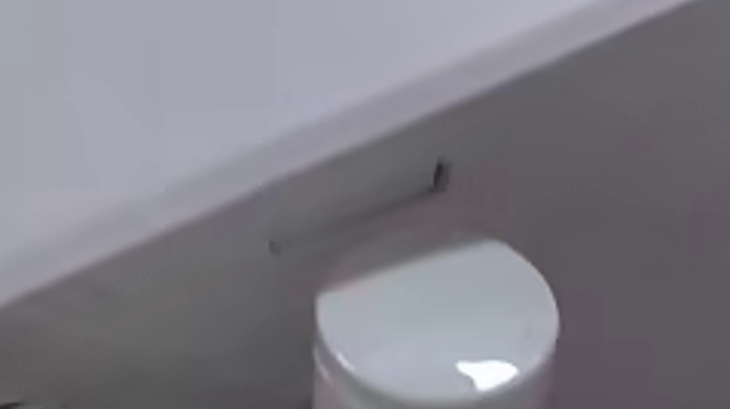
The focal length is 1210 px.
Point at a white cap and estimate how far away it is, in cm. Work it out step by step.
Pixel: (438, 331)
Edge pixels: (316, 386), (548, 386)
Span in the image = 548 - 316 = 232 px
Actual span ≈ 2.2 cm
Depth = focal length · actual span / span in the image = 1210 · 2.2 / 232 = 11.5 cm
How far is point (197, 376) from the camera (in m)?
0.119
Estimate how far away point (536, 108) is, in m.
0.118
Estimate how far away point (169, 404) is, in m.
0.120
